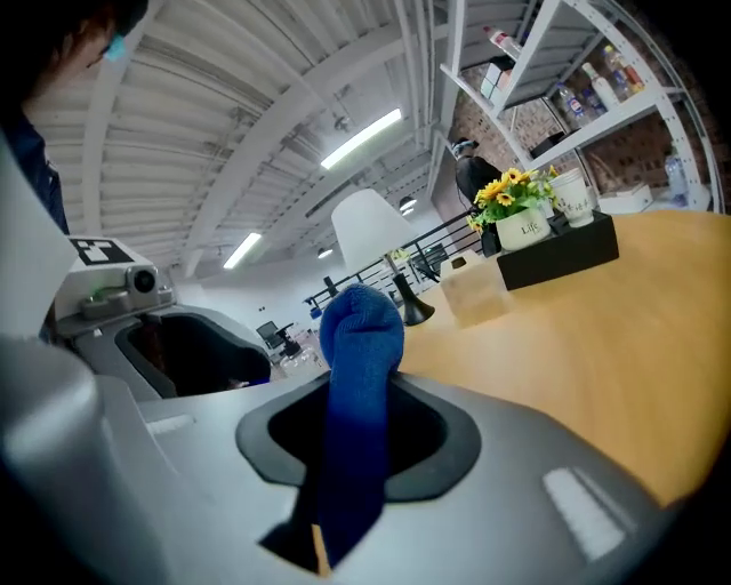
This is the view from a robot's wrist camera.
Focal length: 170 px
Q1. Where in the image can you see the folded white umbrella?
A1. I can't find the folded white umbrella in this picture.

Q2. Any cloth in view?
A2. Yes

